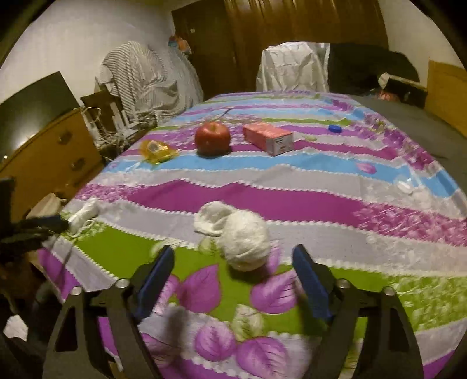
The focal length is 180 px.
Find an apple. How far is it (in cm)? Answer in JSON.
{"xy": [212, 138], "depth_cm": 35.7}
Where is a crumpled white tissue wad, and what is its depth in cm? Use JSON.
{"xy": [245, 239], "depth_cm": 12.7}
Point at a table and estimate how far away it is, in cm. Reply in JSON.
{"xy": [336, 187], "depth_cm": 22.4}
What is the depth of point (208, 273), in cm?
15.1
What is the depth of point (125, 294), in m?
0.065
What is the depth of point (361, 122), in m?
0.431
